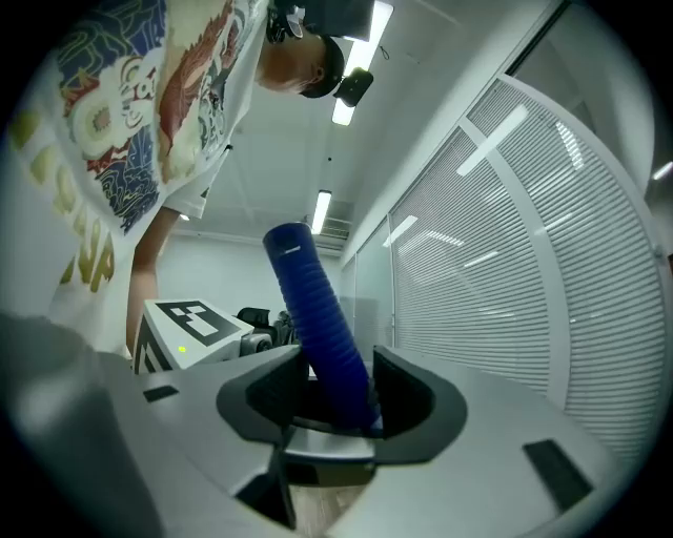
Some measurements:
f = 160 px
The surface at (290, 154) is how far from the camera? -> Roughly 215.3 cm from the viewpoint.
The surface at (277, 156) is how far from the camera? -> Roughly 212.7 cm from the viewpoint.
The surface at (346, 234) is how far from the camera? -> Roughly 351.6 cm from the viewpoint.
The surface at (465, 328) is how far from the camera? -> Roughly 72.2 cm from the viewpoint.
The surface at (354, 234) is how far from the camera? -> Roughly 289.7 cm from the viewpoint.
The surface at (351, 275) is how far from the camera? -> Roughly 285.2 cm from the viewpoint.
